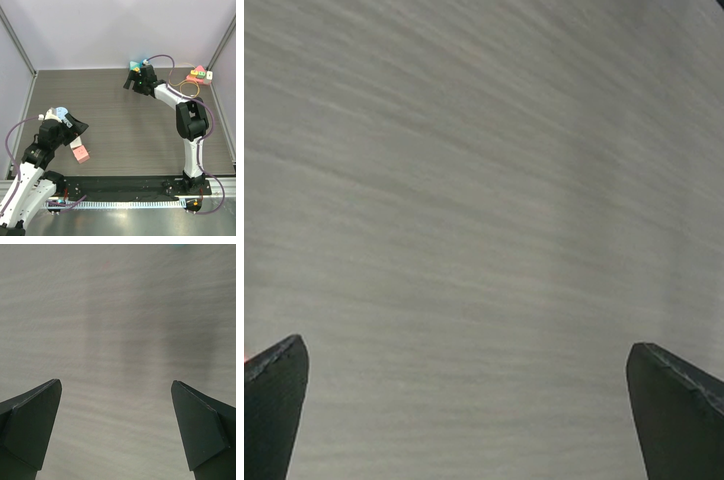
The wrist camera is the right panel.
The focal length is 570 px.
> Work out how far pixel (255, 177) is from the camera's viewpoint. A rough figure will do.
0.28 m
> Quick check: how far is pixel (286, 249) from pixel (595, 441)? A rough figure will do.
0.32 m
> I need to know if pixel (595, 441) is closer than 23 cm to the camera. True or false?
false
